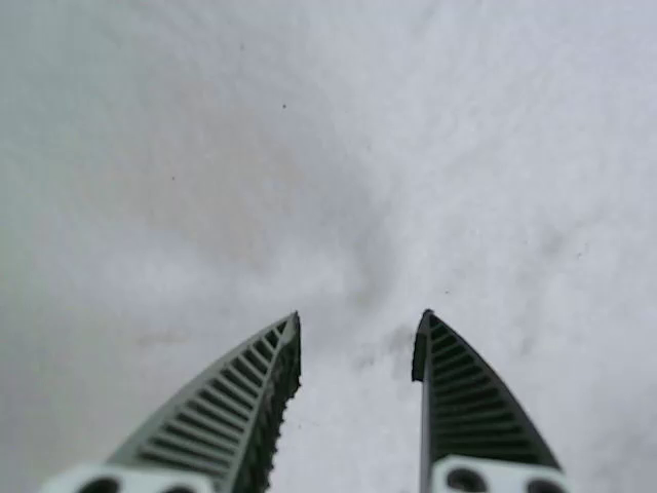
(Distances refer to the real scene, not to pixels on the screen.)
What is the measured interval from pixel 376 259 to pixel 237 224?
0.041 m

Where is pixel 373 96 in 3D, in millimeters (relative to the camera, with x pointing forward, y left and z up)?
(125, -12, 41)

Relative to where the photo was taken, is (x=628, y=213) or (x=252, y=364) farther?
(x=628, y=213)

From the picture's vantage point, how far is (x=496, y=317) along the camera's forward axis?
139 millimetres

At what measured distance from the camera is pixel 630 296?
0.454 ft

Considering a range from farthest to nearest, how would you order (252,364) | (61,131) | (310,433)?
(310,433) → (61,131) → (252,364)

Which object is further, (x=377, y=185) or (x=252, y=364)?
(x=377, y=185)

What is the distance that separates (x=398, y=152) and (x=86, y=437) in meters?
0.129

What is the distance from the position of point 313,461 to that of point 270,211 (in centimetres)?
8.1

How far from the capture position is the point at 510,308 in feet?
0.455

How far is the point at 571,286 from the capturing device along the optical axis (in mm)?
137

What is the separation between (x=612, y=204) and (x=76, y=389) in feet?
0.550

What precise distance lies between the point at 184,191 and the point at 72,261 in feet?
0.128

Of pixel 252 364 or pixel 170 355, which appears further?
pixel 170 355

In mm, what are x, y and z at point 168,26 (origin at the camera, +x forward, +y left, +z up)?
(121, 41, 57)

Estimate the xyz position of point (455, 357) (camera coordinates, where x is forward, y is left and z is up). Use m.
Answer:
(0.101, -0.028, -0.024)

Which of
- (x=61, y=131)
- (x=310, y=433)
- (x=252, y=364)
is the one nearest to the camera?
(x=252, y=364)

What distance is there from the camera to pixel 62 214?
13.1 centimetres

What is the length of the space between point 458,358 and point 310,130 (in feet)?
0.230

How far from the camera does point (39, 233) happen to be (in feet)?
0.434

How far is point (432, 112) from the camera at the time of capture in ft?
0.415

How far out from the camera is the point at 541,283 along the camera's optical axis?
0.137m

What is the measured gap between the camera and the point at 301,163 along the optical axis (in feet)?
0.423
